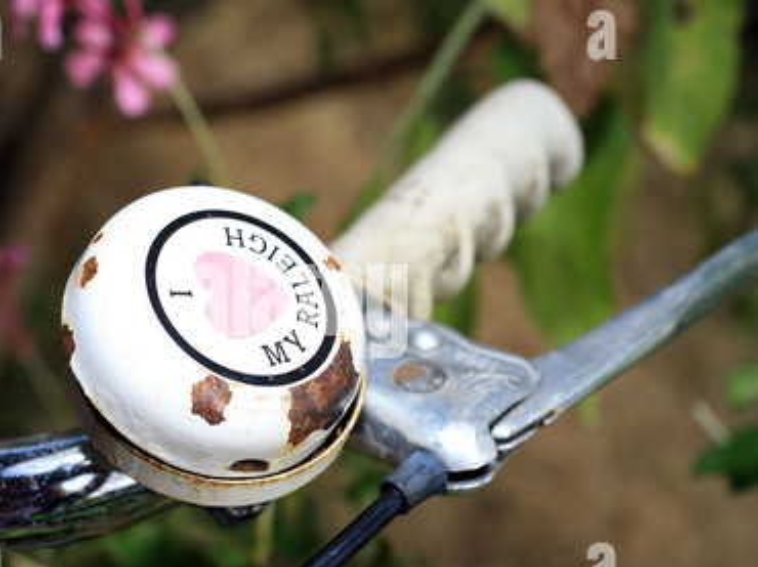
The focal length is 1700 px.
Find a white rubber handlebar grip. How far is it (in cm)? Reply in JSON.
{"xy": [466, 195], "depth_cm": 41.9}
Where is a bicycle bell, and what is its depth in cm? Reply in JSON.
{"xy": [214, 346], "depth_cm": 30.5}
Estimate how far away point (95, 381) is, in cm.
30.9
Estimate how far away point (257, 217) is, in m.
0.328
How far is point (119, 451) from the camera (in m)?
0.318
